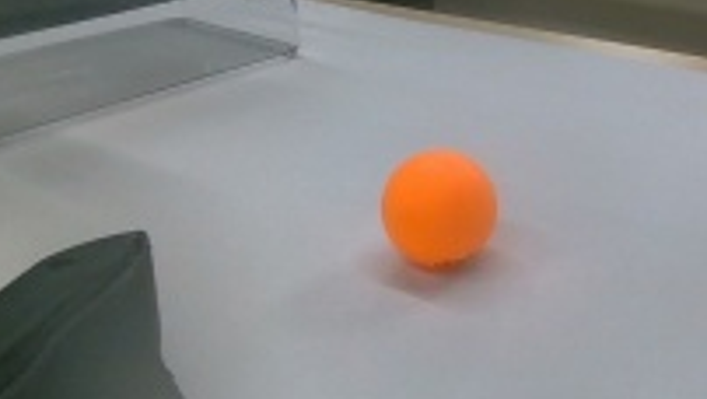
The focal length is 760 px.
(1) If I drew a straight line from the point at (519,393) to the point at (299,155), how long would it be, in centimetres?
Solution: That's roughly 19.0 cm.
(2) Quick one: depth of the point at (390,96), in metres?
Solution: I'd say 0.429 m.
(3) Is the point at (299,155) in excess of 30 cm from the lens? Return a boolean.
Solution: True
